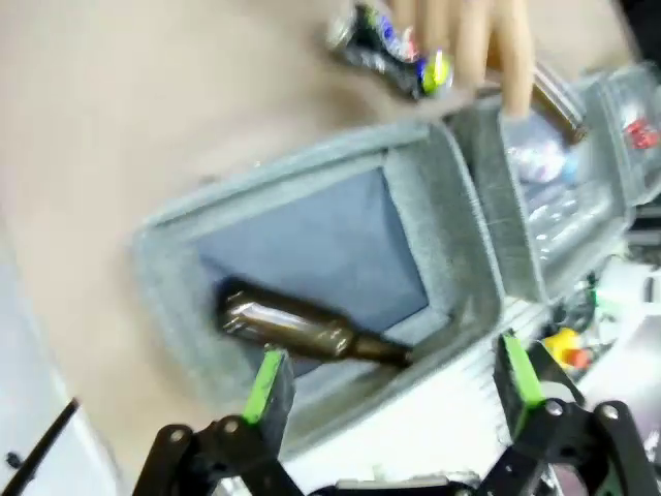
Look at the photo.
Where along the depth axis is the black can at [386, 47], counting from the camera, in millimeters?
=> 329 millimeters
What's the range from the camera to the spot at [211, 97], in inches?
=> 13 inches
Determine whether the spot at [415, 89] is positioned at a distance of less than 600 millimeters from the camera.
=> yep
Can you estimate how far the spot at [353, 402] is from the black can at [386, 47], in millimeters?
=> 351 millimeters
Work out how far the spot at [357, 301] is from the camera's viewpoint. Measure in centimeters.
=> 38 centimeters
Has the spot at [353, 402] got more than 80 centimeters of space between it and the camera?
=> nope
